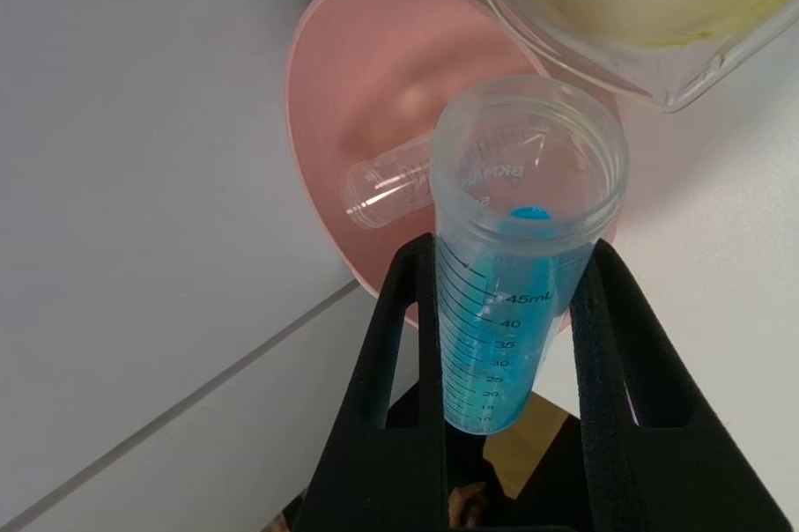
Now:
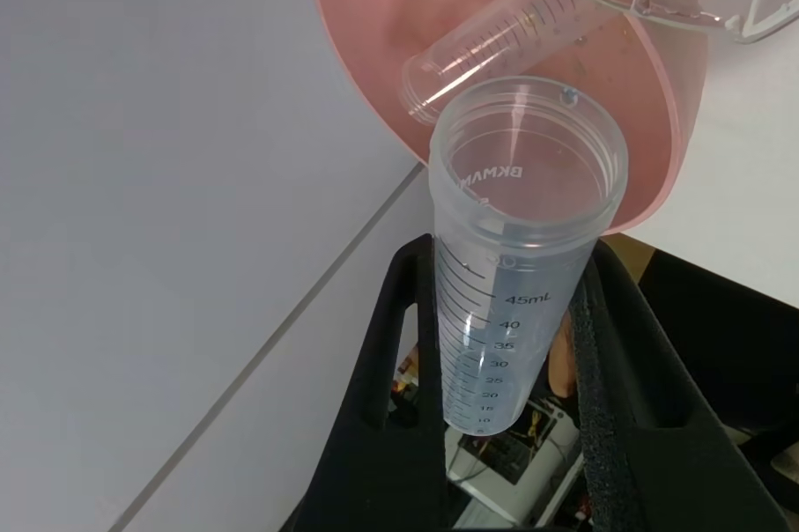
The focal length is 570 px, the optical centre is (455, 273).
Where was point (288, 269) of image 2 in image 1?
[174, 365]
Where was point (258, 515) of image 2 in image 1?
out of view
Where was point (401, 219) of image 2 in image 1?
[307, 345]
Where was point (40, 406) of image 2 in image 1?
out of view
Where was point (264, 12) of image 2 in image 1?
[227, 103]
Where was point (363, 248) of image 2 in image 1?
[261, 365]
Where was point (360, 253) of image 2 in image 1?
[257, 369]
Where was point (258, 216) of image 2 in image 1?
[160, 296]
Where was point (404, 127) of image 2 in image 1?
[341, 229]
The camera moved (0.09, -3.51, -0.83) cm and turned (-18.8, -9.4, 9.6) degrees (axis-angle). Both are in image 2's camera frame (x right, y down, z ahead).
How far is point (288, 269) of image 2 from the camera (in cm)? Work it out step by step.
In image 1: (174, 365)
Lens distortion: small
Corrected for the turn = (174, 365) rotated by (18.8, 9.4, -9.6) degrees = (287, 212)
Shift in y = 212 − 269 = -57 px
Pixels from centre = 212 − 273 = -61 px
Depth = (focal length × move down − pixels from centre × move ahead) ÷ shift = (570 × (-3.51) − (-61) × (-0.83)) ÷ (-57) = (-2000.7 − 50.63) ÷ (-57) = -2051.33 ÷ (-57) = 36.0 cm
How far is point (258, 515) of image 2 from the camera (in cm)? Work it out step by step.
In image 1: out of view, so can't triangulate
Depth by eye ≈ 46.7 cm
